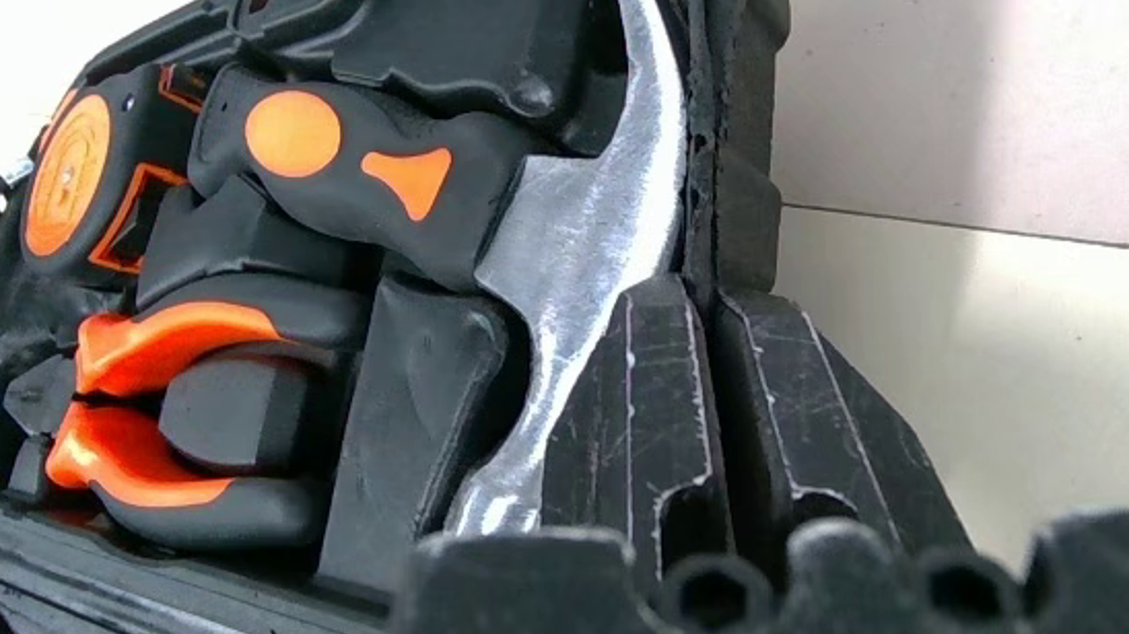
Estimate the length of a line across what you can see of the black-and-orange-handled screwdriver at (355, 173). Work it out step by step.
Physical size ≈ 2.9 cm
Edge pixels: (332, 235), (385, 95)
Size in pixels = √((385 - 332)² + (235 - 95)²) = 150 px
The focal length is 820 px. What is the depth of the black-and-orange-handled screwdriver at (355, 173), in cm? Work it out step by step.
Depth = focal length × physical size / size in pixels = 820 × 2.9 / 150 = 15.9 cm
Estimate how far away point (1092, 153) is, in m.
0.131
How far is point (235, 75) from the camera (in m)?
0.186
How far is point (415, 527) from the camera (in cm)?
12.1
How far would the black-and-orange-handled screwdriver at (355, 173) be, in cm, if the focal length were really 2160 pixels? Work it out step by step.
Depth = focal length × physical size / size in pixels = 2160 × 2.9 / 150 = 41.8 cm
